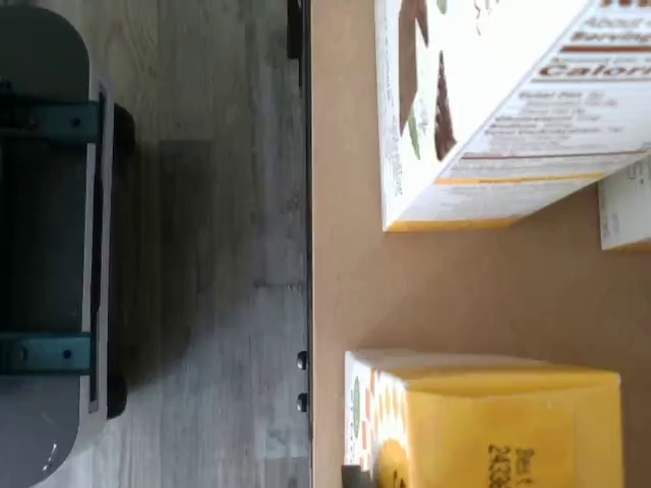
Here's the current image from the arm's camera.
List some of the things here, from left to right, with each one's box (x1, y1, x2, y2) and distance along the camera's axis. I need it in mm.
- white box: [375, 0, 651, 232]; 114 mm
- white box: [599, 158, 651, 250]; 242 mm

